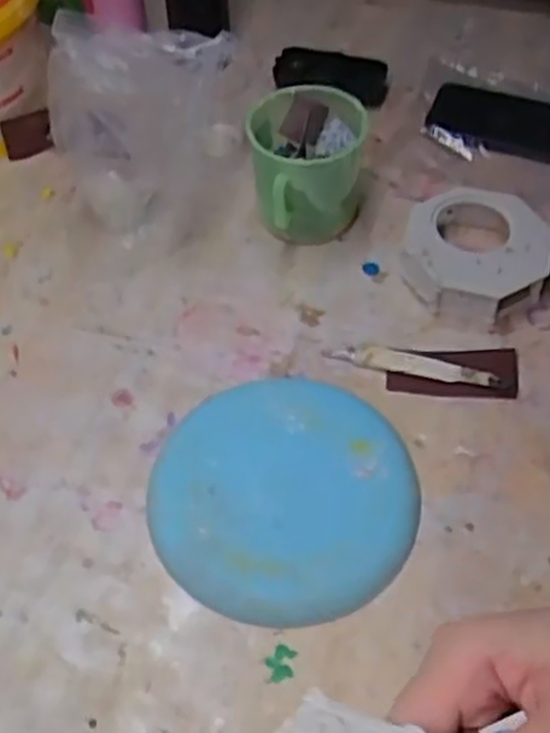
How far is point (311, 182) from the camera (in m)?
0.67
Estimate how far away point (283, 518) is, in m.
0.57
